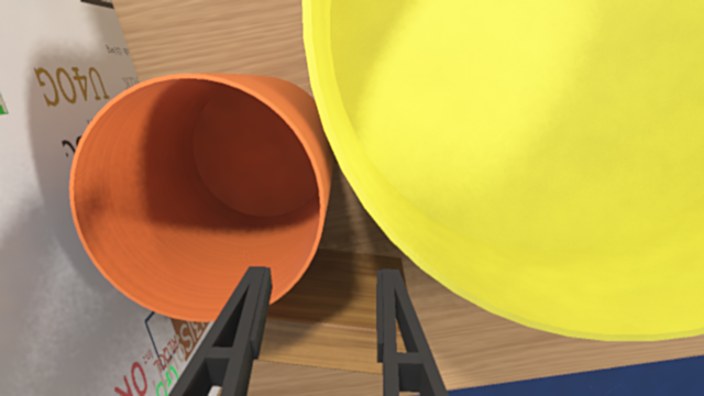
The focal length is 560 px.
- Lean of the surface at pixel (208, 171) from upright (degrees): 90 deg
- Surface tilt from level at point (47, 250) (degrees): 90 deg
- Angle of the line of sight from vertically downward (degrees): 14 deg
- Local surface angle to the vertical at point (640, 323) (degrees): 0 deg
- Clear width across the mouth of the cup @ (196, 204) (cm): 8.4 cm
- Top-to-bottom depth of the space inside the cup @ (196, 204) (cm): 12.5 cm
